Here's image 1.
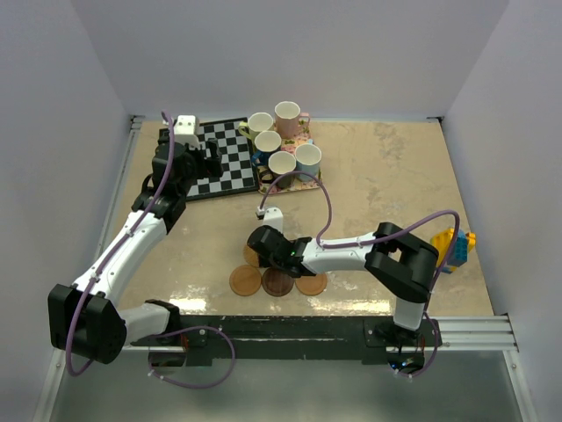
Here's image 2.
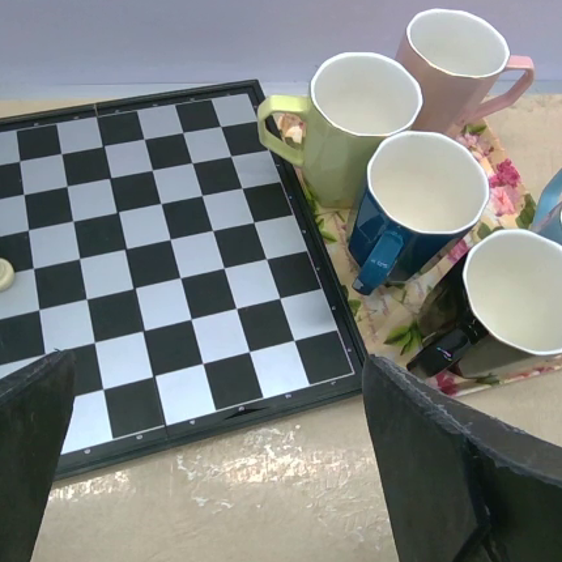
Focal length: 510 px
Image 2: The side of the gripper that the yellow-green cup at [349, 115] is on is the right.
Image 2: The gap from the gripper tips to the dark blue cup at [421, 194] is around 0.275 m.
